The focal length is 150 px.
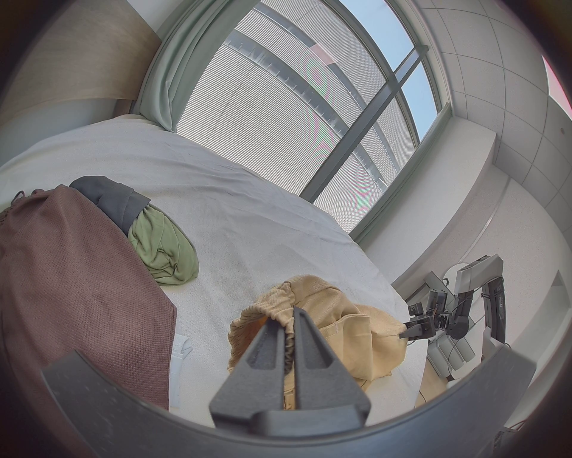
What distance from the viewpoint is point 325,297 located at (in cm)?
10.6

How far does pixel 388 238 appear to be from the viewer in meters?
1.84

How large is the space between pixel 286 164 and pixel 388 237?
5.363 ft

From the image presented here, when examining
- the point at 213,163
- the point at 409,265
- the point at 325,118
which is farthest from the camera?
the point at 409,265

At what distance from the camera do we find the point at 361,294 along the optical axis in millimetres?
539

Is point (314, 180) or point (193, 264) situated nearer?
point (193, 264)

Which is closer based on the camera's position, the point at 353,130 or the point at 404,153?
the point at 353,130

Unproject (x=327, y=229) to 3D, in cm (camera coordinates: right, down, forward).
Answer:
(29.1, 0.2, 105.3)

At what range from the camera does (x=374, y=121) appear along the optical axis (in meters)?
1.19

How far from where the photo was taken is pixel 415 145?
1673 mm

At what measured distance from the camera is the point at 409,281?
74.83 inches

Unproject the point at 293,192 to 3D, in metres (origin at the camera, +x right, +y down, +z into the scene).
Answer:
(0.079, -0.380, 1.553)

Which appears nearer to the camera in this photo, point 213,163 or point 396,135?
point 213,163

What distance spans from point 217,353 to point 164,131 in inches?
40.26

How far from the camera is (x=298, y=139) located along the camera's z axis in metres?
1.21

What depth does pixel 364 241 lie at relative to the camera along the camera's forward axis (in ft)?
6.78

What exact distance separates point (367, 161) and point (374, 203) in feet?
2.15

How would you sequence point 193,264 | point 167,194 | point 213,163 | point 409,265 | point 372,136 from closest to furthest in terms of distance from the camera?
point 193,264
point 167,194
point 213,163
point 372,136
point 409,265

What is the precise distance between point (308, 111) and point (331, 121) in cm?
26.3

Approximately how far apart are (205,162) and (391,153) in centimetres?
202.4

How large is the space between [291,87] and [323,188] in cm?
94.3

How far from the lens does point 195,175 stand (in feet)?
1.55

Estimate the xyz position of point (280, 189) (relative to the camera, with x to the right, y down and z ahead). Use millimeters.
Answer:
(-40, -313, 1188)
